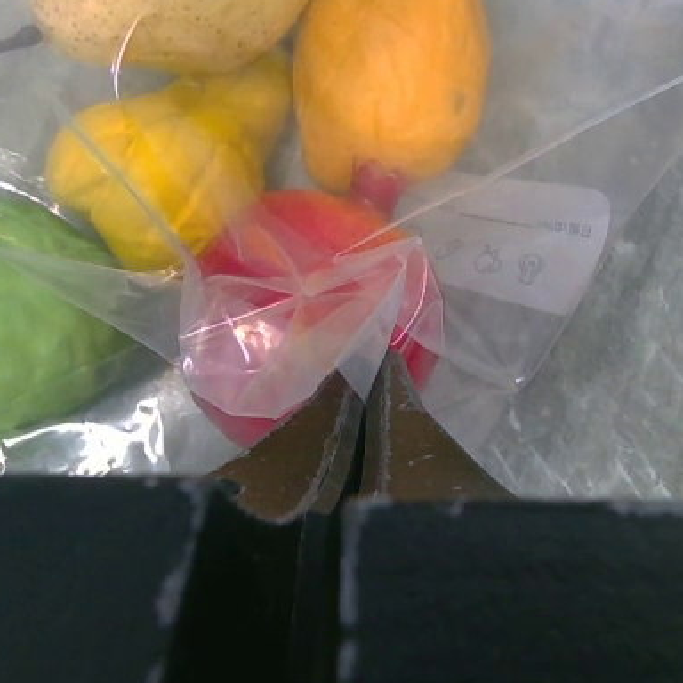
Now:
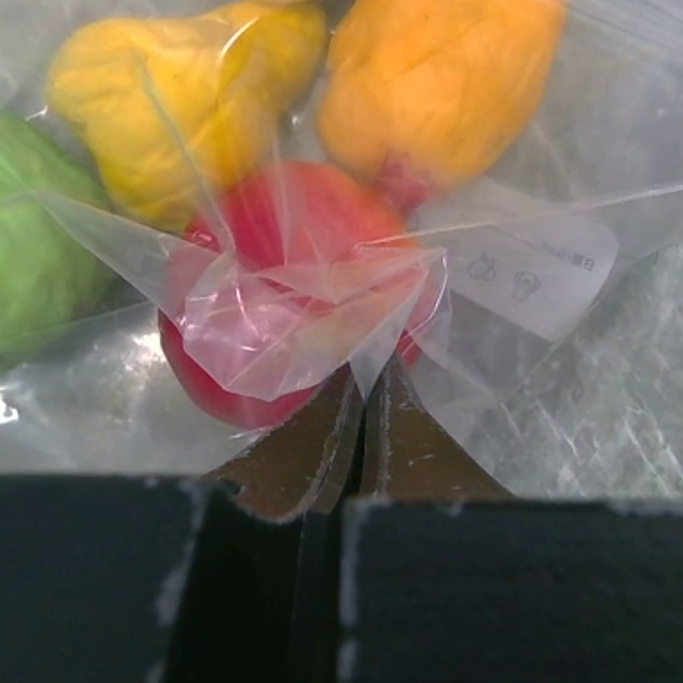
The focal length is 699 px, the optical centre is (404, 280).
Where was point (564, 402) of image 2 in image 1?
[556, 445]
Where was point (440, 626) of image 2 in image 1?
on the gripper
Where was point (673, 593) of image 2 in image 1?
on the gripper
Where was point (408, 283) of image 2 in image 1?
moved
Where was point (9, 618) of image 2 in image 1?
on the gripper
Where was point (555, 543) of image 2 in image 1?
on the gripper
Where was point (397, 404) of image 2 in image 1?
on the gripper
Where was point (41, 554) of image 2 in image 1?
on the gripper
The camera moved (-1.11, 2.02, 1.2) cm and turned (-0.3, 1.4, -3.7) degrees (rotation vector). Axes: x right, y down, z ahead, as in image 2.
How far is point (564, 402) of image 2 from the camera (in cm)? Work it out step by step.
In image 1: (556, 445)
Lens distortion: small
Corrected for the turn = (556, 445) rotated by (0.3, -1.4, 3.7) degrees = (527, 449)
Parallax in y = 449 - 402 = 47 px
Pixels from centre = 449 - 280 = 169 px
Depth = (focal length * move down - pixels from centre * move ahead) / parallax = (699 * 2.02 - 169 * 1.2) / 47 = (1411.98 - 202.8) / 47 = 1209.18 / 47 = 25.7 cm
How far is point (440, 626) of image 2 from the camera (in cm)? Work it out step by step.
In image 1: it moves with the camera, so can't triangulate
Estimated depth ≈ 3.0 cm
